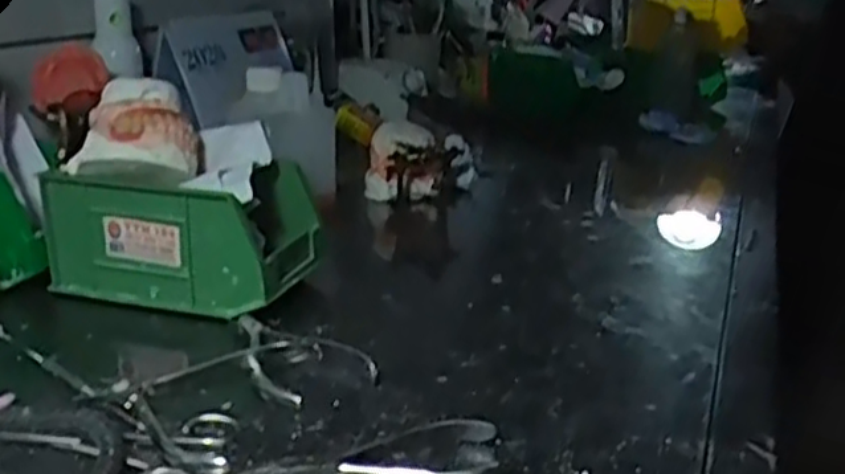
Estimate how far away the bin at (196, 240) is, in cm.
63.0
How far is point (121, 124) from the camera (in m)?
0.564
